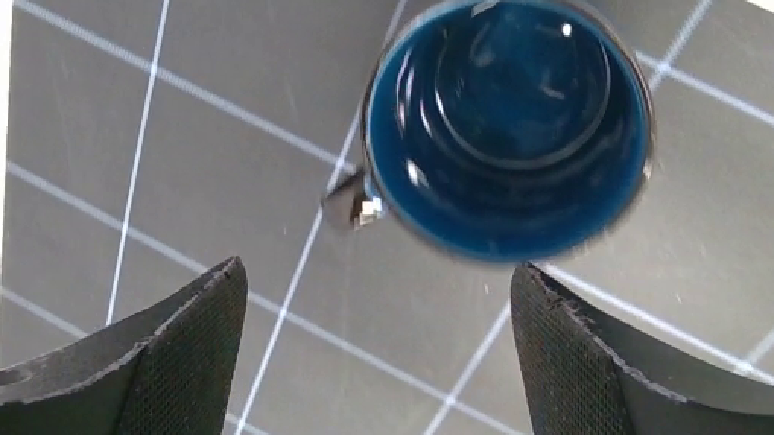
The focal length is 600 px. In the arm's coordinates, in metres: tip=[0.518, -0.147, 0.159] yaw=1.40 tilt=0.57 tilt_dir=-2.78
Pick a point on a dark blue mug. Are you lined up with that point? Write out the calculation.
Dark blue mug: at (510, 107)
Spot straight below the gripper: (477, 136)
Gap right in the picture ≈ 0.013 m
Gap up in the picture ≈ 0.014 m
Picture right, in the arm's axes = (cos(yaw), sin(yaw)) = (cos(1.40), sin(1.40)) = (0.170, 0.985)
Picture up, in the arm's axes = (-sin(yaw), cos(yaw)) = (-0.985, 0.170)
Move = gap right * picture right + gap up * picture up = 0.013 * (0.170, 0.985) + 0.014 * (-0.985, 0.170) = (-0.012, 0.015) m
Goal = tip + move = (0.518, -0.147) + (-0.012, 0.015) = (0.506, -0.132) m
Length of the move = sqrt((-0.012)^2 + 0.015^2) = 0.019 m
Lined up (within 0.02 m)? 0.019 < 0.02, so yes
